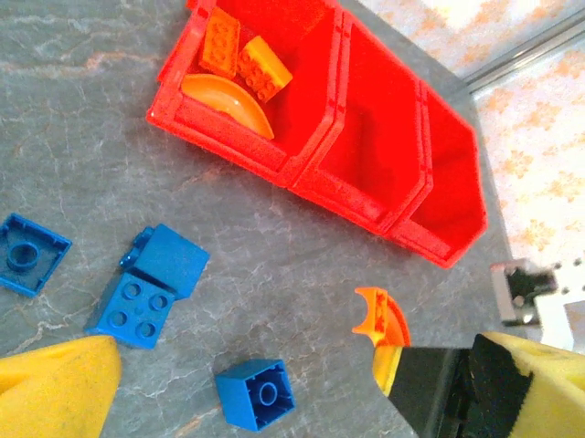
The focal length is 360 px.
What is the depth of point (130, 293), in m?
0.20
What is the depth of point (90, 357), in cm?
8.5
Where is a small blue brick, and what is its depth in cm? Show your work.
Location: (254, 392)
Edge pixels: (222, 405), (289, 385)
Size in pixels = √((289 − 222)² + (405 − 385)²) = 70 px
Actual size ≈ 4.7 cm
Distance = focal length × actual size ÷ size in pixels = 360 × 4.7 ÷ 70 = 24.2 cm
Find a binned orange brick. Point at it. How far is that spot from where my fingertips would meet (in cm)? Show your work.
Where the fingertips would meet: at (292, 352), depth ≈ 9.4 cm
Binned orange brick: at (265, 73), depth ≈ 31.7 cm
Ahead = object depth − fingertip depth = 31.7 − 9.4 = 22.3 cm
Right of the fingertips ≈ -2.1 cm
Down from the fingertips ≈ -16.4 cm
Straight-line distance = √(ahead² + right² + down²) = √(22.3² + (-2.1)² + (-16.4)²) = 27.8 cm
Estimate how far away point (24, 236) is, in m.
0.19
